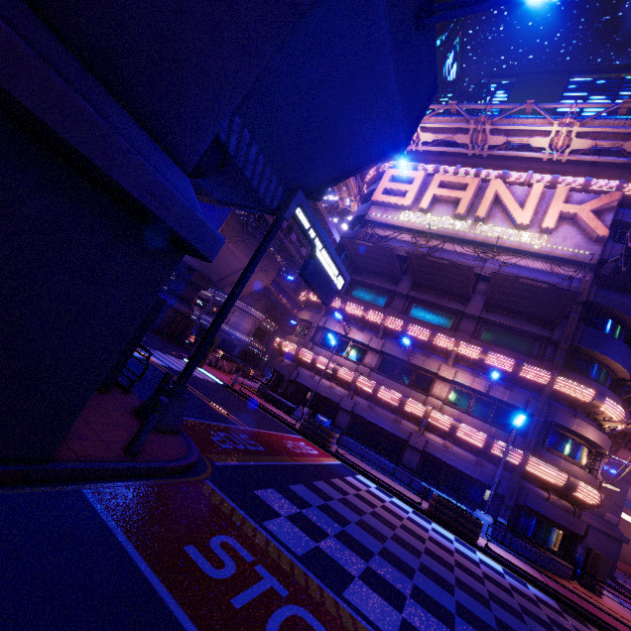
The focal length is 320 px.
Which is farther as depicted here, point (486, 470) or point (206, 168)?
point (486, 470)

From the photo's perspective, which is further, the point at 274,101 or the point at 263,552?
the point at 274,101

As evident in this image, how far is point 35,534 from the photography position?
11.1 feet

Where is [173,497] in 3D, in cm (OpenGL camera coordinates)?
(-242, -309, -539)

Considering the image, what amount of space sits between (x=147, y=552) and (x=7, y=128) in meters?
4.86

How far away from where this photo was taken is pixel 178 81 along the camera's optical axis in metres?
4.45

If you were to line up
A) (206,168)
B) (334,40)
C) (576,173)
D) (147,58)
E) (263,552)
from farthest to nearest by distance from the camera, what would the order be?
1. (576,173)
2. (206,168)
3. (334,40)
4. (263,552)
5. (147,58)

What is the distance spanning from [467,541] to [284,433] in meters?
9.28

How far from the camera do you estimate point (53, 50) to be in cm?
320

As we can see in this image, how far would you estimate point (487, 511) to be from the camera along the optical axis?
57.1ft

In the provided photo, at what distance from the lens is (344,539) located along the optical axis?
7404 mm

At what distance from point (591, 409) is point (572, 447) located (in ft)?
7.85

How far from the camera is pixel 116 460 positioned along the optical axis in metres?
5.18

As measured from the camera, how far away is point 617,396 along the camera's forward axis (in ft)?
58.9

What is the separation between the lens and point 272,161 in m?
9.60

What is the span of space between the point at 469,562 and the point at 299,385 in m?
15.3

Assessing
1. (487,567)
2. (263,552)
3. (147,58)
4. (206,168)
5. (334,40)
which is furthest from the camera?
(487,567)

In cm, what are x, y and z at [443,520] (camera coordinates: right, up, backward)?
(576, -919, -1425)

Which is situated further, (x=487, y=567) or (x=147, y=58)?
(x=487, y=567)

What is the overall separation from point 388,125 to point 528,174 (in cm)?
1911

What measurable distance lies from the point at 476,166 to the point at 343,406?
23.6 m

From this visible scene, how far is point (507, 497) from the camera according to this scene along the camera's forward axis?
54.7 ft

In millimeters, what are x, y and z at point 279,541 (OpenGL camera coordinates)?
(-666, -4125, -5805)
